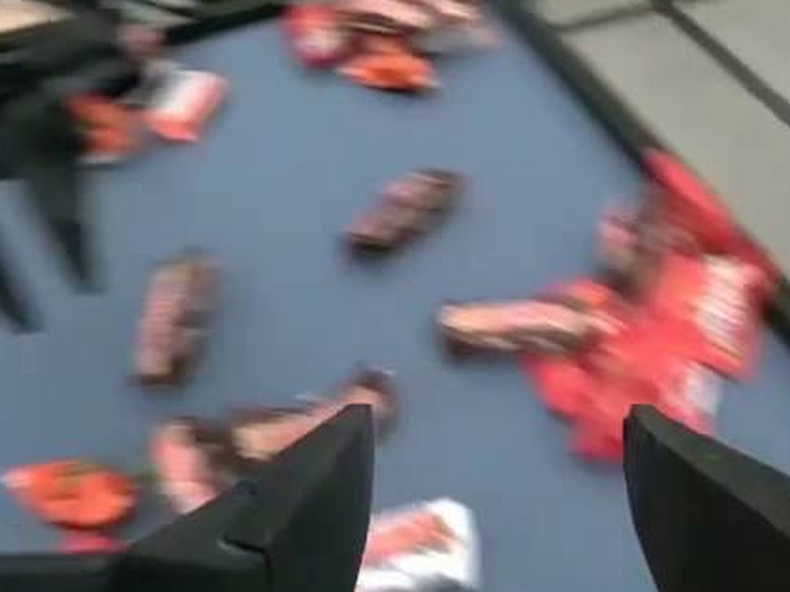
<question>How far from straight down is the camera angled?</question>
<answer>37°</answer>
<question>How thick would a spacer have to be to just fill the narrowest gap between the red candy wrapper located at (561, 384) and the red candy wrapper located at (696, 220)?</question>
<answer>102 mm</answer>
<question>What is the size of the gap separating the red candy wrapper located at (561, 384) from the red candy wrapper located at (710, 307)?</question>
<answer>51 mm</answer>
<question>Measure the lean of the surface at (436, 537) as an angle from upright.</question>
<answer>71°</answer>
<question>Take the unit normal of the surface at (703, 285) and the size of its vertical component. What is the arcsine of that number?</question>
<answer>69°</answer>
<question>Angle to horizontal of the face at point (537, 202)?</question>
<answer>0°</answer>
